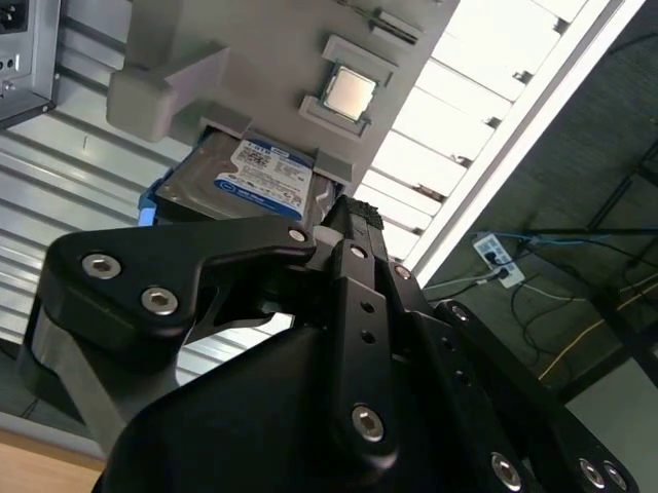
**What is the distance between the camera and the surface at 618,79?
[A] 195.1 centimeters
[B] 107.1 centimeters
[C] 58.8 centimeters**
[B] 107.1 centimeters

**Which of these two is further from the camera: the surface at 567,324, the surface at 27,226?
[A] the surface at 27,226
[B] the surface at 567,324**
[B] the surface at 567,324

**How far back from the lens is the surface at 635,337?
[A] 503.5 centimeters
[B] 1034.3 centimeters
[C] 245.1 centimeters
[D] 119.3 centimeters**
[D] 119.3 centimeters

**what depth is the surface at 357,93 at
[A] 66.9 centimeters
[B] 31.4 centimeters
[C] 14.8 centimeters
[D] 6.9 centimeters**
[B] 31.4 centimeters

**Need to know the nearer one: the surface at 635,72 or the surface at 110,240.
[A] the surface at 635,72
[B] the surface at 110,240**
[B] the surface at 110,240

**Measure the straight-line distance from the surface at 357,93 to the surface at 567,324.
[A] 106.5 centimeters
[B] 155.4 centimeters**
[B] 155.4 centimeters

